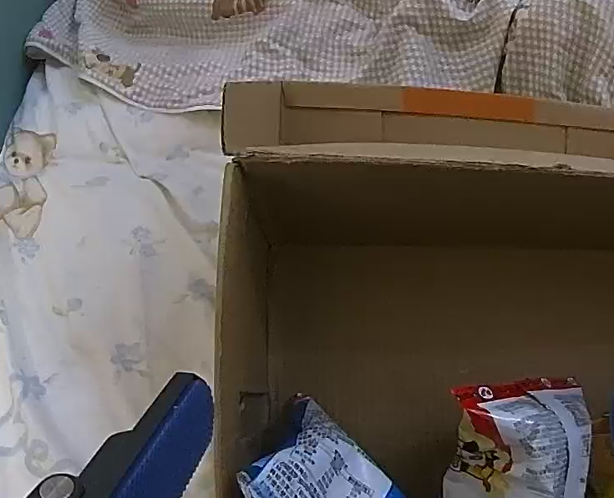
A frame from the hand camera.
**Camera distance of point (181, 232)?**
roughly 37.7cm

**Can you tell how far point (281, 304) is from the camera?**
roughly 27.1cm

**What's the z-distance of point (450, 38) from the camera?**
roughly 44.4cm

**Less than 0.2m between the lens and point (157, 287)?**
no

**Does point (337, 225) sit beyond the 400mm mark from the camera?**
no

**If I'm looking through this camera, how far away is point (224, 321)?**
roughly 17.0cm

